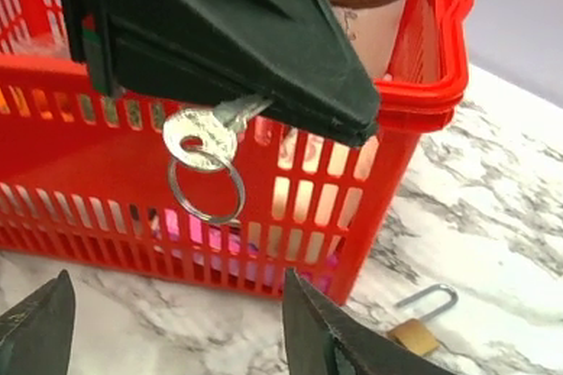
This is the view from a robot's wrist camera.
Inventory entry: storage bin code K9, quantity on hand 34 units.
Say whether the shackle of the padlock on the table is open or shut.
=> The padlock's shackle is open.
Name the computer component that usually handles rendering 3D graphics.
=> The graphics card (GPU)
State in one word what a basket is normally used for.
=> Storage
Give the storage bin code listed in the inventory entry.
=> The storage bin code is K9.
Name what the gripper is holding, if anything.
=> A small silver key on a ring
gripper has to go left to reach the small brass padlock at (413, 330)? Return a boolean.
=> false
